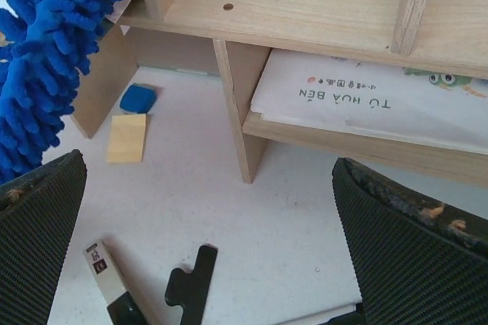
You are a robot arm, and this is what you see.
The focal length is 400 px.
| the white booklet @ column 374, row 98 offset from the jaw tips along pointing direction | 6.7 inches |
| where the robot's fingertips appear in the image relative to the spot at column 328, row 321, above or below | above |
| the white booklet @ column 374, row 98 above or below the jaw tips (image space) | above |
